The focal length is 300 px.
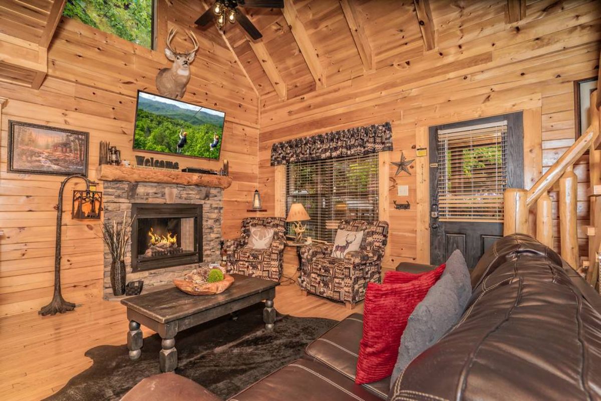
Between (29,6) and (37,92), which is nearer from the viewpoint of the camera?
(29,6)

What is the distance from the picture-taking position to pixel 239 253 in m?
4.46

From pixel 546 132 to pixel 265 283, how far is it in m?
3.28

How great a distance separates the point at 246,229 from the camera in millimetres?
5156

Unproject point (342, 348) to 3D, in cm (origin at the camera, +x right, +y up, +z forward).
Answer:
(22, -77, 157)

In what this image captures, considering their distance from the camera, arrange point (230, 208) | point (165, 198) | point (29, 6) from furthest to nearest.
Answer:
1. point (230, 208)
2. point (165, 198)
3. point (29, 6)

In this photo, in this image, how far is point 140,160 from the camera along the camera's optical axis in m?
4.23

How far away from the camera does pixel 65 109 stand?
3699mm

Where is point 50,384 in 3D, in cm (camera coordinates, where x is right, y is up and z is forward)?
(-171, -126, 205)

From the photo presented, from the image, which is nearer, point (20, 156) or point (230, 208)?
point (20, 156)

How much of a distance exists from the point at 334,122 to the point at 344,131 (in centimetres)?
33

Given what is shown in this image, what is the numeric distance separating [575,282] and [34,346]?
3782 mm

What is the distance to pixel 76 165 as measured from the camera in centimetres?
375

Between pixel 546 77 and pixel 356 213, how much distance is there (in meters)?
2.68

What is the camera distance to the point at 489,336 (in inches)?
21.0

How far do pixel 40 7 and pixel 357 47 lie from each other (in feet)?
11.8

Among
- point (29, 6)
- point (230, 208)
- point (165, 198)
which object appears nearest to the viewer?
point (29, 6)

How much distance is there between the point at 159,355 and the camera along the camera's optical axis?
2387 mm

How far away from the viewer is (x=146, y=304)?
89.2 inches

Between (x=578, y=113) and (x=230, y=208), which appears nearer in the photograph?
(x=578, y=113)

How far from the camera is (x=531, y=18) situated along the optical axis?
3219 mm

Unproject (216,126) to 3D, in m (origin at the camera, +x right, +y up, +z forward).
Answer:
(-1.42, 1.25, 5.09)

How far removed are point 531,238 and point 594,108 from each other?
161 centimetres
